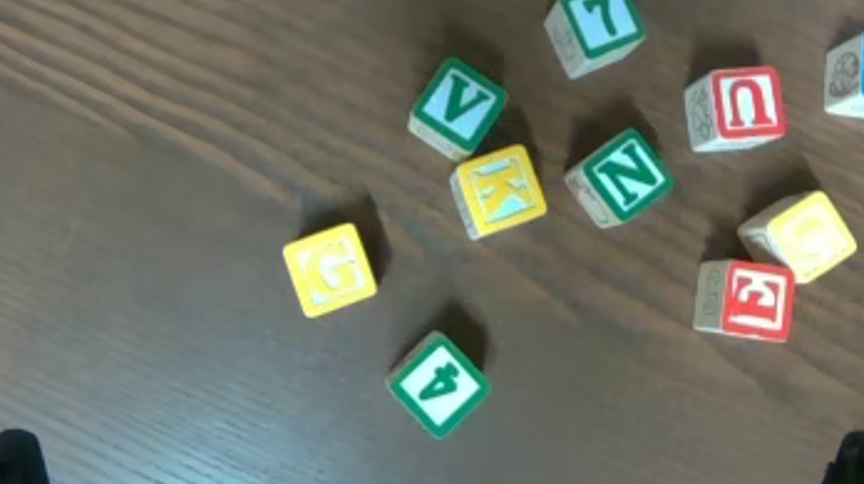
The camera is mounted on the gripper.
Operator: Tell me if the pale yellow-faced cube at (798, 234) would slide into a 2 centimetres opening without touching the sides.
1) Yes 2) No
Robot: 2
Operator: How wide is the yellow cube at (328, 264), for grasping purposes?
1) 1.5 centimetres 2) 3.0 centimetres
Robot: 2
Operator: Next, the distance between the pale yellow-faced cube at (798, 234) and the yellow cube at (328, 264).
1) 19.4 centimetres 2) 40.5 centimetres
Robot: 1
